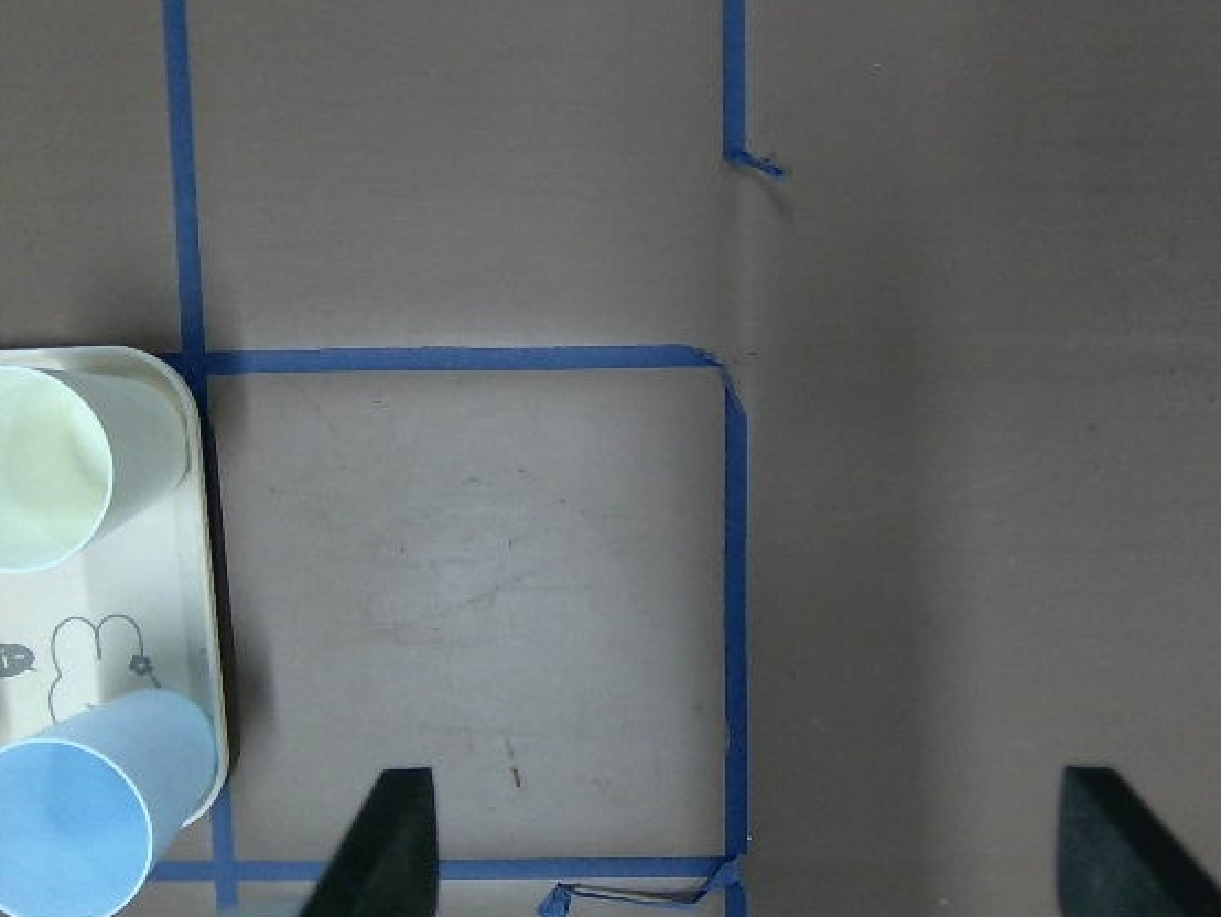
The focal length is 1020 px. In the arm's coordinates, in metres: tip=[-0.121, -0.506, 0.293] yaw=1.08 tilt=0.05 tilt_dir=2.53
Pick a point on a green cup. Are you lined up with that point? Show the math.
Green cup: at (31, 466)
Spot straight below the gripper: (706, 509)
Gap right in the image: about -0.302 m
Gap up in the image: about 0.024 m
Image right, in the arm's axes = (cos(yaw), sin(yaw)) = (cos(1.08), sin(1.08)) = (0.471, 0.882)
Image up, in the arm's axes = (-sin(yaw), cos(yaw)) = (-0.882, 0.471)
Move = gap right * image right + gap up * image up = -0.302 * (0.471, 0.882) + 0.024 * (-0.882, 0.471) = (-0.163, -0.255) m
Target = tip + move = (-0.121, -0.506) + (-0.163, -0.255) = (-0.284, -0.761) m
Distance to move = sqrt((-0.163)^2 + (-0.255)^2) = 0.303 m
Lined up (within 0.02 m)? 0.303 >= 0.02, so no
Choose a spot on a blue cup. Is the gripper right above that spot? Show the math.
Blue cup: at (53, 858)
Spot straight below the gripper: (706, 509)
Gap right in the image: about -0.276 m
Gap up in the image: about -0.136 m
Image right, in the arm's axes = (cos(yaw), sin(yaw)) = (cos(1.08), sin(1.08)) = (0.471, 0.882)
Image up, in the arm's axes = (-sin(yaw), cos(yaw)) = (-0.882, 0.471)
Move = gap right * image right + gap up * image up = -0.276 * (0.471, 0.882) + (-0.136) * (-0.882, 0.471) = (-0.010, -0.307) m
Target = tip + move = (-0.121, -0.506) + (-0.010, -0.307) = (-0.131, -0.813) m
Distance to move = sqrt((-0.010)^2 + (-0.307)^2) = 0.307 m
Lined up (within 0.02 m)? 0.307 >= 0.02, so no
